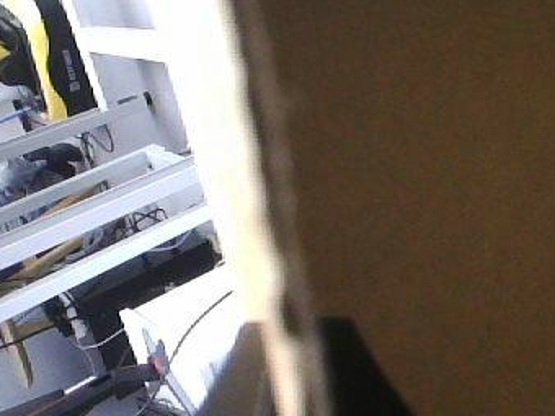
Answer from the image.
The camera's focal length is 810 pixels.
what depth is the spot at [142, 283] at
Around 246.2 cm

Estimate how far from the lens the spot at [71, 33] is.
Around 351.0 cm

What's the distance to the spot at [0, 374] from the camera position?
Around 246.5 cm

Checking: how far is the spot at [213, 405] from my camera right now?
Around 9.3 cm

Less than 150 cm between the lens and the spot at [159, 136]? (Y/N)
N

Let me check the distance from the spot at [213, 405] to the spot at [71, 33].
Around 361.8 cm

